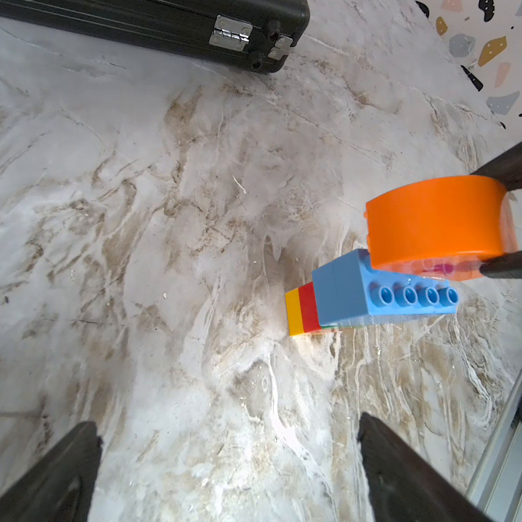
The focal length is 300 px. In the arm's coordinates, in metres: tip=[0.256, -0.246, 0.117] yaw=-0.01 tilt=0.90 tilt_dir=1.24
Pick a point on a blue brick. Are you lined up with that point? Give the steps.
Blue brick: at (362, 296)
Spot straight below the gripper: (165, 411)
Error right in the picture ≈ 0.072 m
Error up in the picture ≈ 0.052 m
Picture right, in the arm's axes = (cos(yaw), sin(yaw)) = (cos(-0.01), sin(-0.01)) = (1.000, -0.010)
Picture up, in the arm's axes = (-sin(yaw), cos(yaw)) = (0.010, 1.000)
Move = error right × picture right + error up × picture up = 0.072 × (1.000, -0.010) + 0.052 × (0.010, 1.000) = (0.073, 0.051) m
Target = tip + move = (0.256, -0.246) + (0.073, 0.051) = (0.329, -0.195) m
Distance to move = √(0.073² + 0.051²) = 0.089 m
Lined up (within 0.02 m)? 0.089 ≥ 0.02, so no
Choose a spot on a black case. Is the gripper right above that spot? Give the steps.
Black case: at (191, 19)
Spot straight below the gripper: (165, 411)
Error right in the picture ≈ -0.010 m (as if seen from straight overhead; perspective puts the point's pixel right of the landing spot)
Error up in the picture ≈ 0.267 m
Picture right, in the arm's axes = (cos(yaw), sin(yaw)) = (cos(-0.01), sin(-0.01)) = (1.000, -0.010)
Picture up, in the arm's axes = (-sin(yaw), cos(yaw)) = (0.010, 1.000)
Move = error right × picture right + error up × picture up = -0.010 × (1.000, -0.010) + 0.267 × (0.010, 1.000) = (-0.007, 0.267) m
Target = tip + move = (0.256, -0.246) + (-0.007, 0.267) = (0.249, 0.021) m
Distance to move = √((-0.007)² + 0.267²) = 0.267 m
Lined up (within 0.02 m)? 0.267 ≥ 0.02, so no
